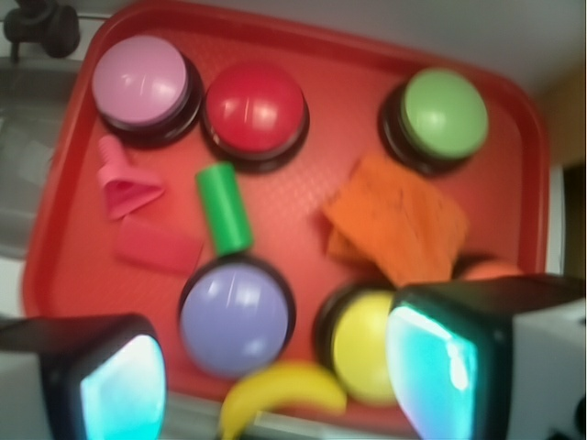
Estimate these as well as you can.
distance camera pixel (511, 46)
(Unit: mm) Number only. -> 233
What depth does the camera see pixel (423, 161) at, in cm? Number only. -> 24.2
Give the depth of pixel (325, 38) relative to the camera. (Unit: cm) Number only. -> 24.6
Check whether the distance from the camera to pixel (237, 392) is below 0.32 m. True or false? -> true
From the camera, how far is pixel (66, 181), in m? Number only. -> 0.228
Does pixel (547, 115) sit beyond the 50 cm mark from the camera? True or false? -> false
